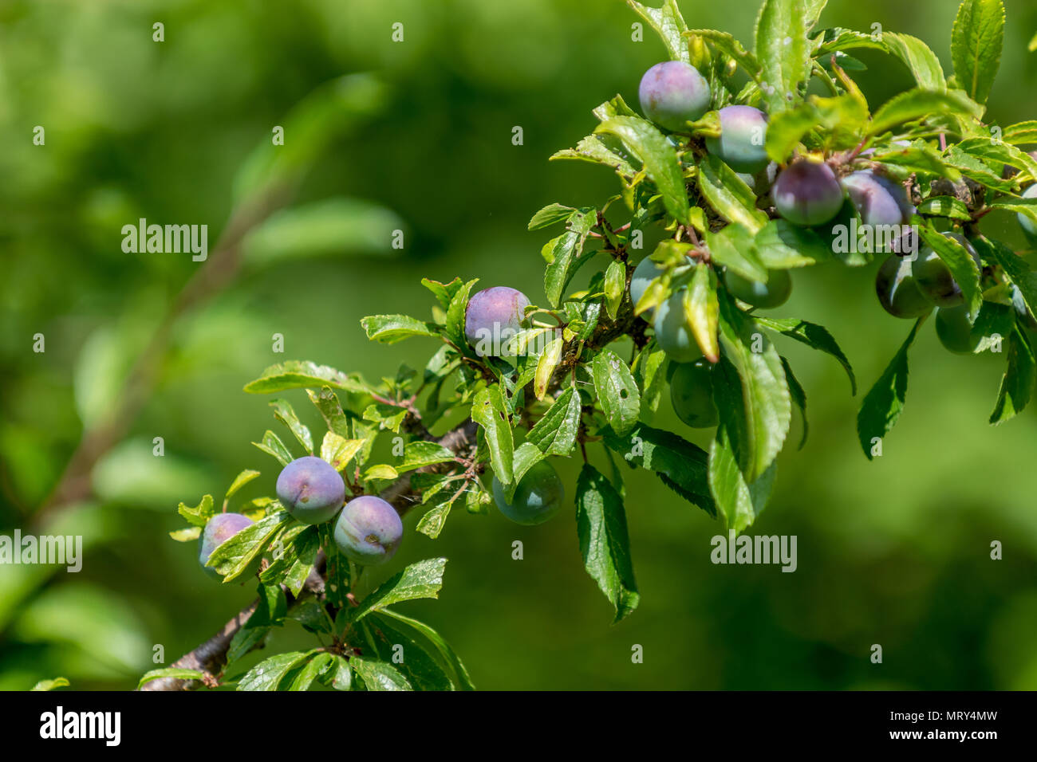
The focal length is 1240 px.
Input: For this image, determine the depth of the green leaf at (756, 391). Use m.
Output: 0.256
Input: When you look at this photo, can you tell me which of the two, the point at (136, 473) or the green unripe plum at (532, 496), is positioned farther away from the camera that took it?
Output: point at (136, 473)
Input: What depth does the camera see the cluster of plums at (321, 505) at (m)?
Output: 0.294
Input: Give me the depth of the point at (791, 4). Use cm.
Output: 26.6
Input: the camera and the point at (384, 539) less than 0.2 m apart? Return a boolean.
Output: false
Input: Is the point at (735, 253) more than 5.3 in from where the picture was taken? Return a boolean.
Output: true
